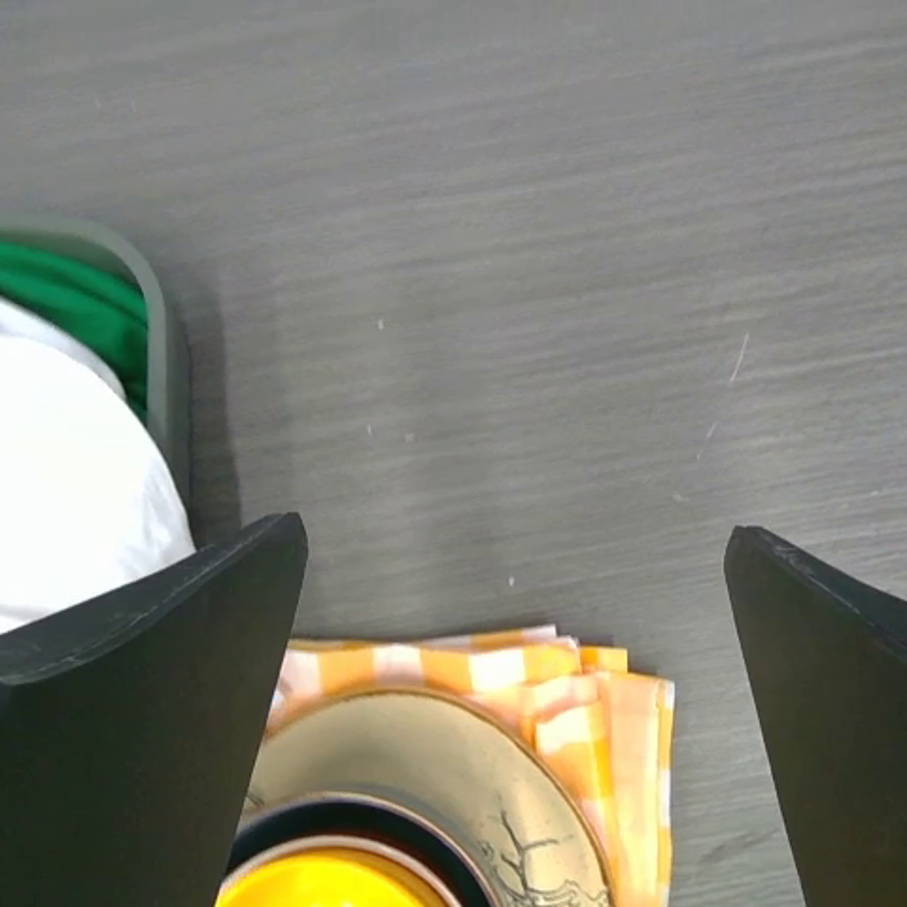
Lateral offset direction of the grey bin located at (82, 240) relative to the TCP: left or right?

left

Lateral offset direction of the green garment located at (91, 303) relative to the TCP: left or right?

left

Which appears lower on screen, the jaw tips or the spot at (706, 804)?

the spot at (706, 804)

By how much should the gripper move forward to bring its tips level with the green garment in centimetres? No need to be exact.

20 centimetres

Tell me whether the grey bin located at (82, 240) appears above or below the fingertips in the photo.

above

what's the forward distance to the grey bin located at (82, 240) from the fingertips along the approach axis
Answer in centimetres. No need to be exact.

21 centimetres

